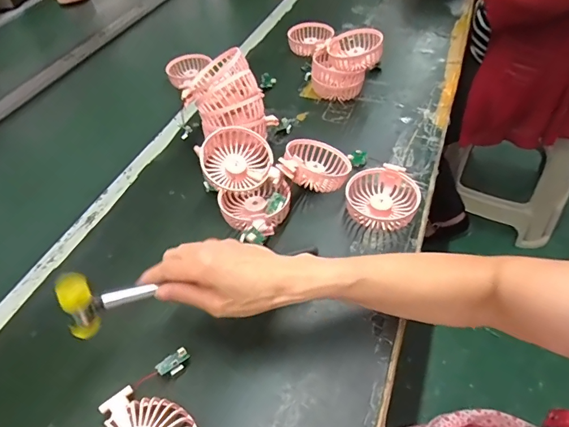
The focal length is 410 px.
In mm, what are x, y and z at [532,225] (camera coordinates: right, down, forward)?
(742, 35, 1218)

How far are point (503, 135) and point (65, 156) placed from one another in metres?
1.26

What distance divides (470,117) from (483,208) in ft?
1.12

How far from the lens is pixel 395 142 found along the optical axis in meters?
0.62

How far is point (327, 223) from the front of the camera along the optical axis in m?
0.53

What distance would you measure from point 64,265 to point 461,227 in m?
1.14

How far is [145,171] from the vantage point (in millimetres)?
587

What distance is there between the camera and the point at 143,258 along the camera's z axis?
500mm

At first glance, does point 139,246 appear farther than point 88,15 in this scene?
No

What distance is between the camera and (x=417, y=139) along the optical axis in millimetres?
618

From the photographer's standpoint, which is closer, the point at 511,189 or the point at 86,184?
the point at 86,184

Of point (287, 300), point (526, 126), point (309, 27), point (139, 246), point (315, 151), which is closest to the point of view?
point (287, 300)

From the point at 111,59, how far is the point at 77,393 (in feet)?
4.15

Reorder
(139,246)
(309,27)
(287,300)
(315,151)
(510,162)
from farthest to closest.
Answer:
1. (510,162)
2. (309,27)
3. (315,151)
4. (139,246)
5. (287,300)

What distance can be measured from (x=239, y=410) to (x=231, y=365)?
0.135 feet

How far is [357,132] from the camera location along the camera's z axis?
63.3 centimetres

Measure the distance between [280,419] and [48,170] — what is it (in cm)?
118.5

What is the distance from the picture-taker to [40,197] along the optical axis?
1.26m

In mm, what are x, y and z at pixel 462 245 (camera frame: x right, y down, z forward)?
(554, 98, 1265)

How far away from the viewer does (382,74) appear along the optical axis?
747 mm

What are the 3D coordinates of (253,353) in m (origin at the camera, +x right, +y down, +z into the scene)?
(-0.031, 0.138, 0.403)

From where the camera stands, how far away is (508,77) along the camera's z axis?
3.075ft

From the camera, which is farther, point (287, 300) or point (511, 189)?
point (511, 189)
